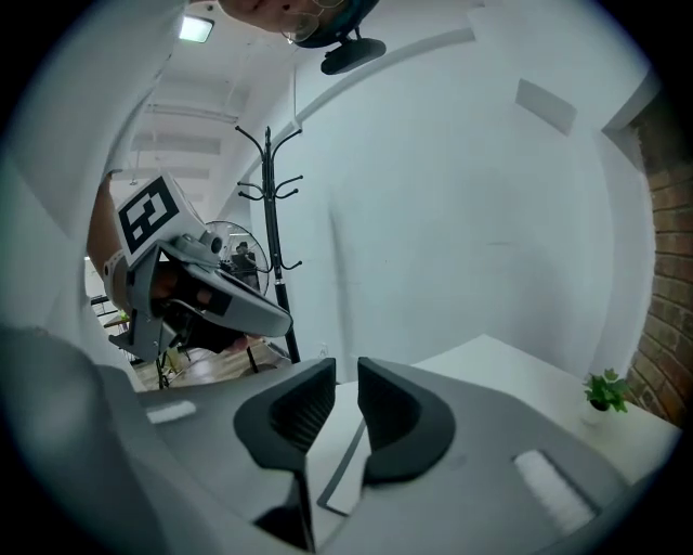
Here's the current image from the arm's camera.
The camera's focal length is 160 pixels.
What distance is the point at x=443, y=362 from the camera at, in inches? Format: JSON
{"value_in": 15.0}
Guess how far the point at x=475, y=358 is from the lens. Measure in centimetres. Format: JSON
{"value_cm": 36.2}
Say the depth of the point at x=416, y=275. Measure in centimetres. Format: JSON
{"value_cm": 68.0}
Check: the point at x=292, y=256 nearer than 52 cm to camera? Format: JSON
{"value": false}
